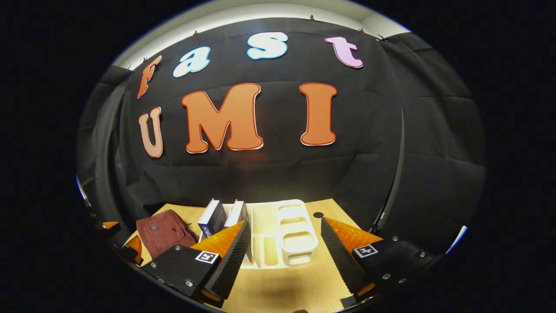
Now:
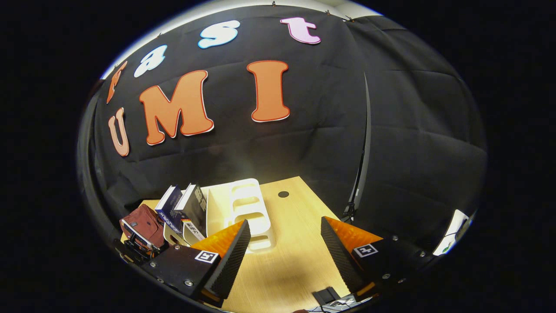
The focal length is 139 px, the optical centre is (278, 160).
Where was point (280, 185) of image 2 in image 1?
[314, 206]
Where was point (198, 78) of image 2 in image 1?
[250, 92]
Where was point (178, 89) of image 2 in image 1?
[228, 100]
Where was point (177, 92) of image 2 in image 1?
[226, 103]
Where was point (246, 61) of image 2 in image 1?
[298, 80]
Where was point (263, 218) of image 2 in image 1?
[309, 236]
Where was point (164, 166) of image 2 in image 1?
[201, 176]
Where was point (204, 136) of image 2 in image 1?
[251, 152]
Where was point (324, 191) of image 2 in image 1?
[353, 214]
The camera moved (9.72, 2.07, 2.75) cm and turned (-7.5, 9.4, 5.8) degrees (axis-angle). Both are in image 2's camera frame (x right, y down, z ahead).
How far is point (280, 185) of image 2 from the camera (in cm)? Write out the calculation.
Match in image 1: (314, 206)
Lens distortion: too large to triangulate
Depth: about 72.6 cm
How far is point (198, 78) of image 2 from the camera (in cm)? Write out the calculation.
Match in image 1: (250, 92)
Lens distortion: too large to triangulate
Depth: about 38.1 cm
